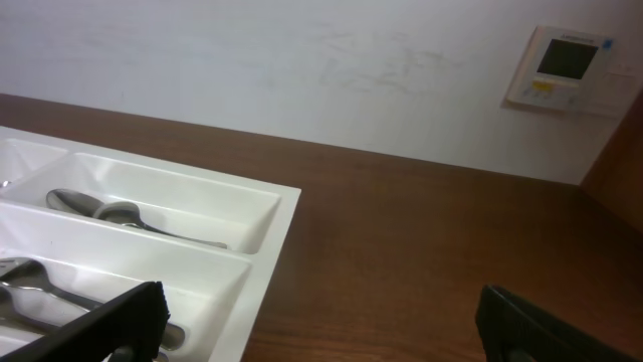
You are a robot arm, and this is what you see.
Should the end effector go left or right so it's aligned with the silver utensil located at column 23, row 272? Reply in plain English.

With the gripper as reference, the silver utensil located at column 23, row 272 sits to the left.

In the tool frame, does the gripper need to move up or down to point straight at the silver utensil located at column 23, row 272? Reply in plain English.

For pointing at the silver utensil located at column 23, row 272, the required vertical shift in the gripper's own frame is down.

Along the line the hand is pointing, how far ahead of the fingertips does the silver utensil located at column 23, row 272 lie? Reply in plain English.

In the gripper's forward direction, the gap from the tips to the silver utensil located at column 23, row 272 measures 0.139 m.

